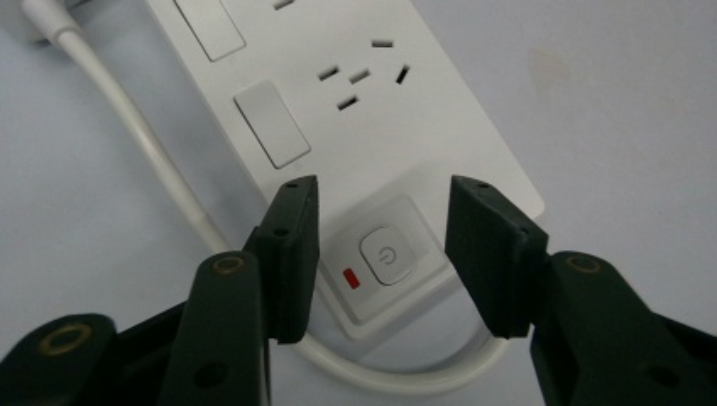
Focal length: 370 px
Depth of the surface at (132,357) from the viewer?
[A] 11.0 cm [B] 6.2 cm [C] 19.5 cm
B
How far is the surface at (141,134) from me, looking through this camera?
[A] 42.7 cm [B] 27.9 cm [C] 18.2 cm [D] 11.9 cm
D
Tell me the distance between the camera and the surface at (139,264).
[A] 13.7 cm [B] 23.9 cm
A
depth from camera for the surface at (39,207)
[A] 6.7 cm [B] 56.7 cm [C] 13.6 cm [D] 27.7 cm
C
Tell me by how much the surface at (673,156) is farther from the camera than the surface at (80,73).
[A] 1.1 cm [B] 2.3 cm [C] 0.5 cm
B
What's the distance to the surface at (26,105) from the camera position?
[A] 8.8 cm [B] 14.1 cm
B
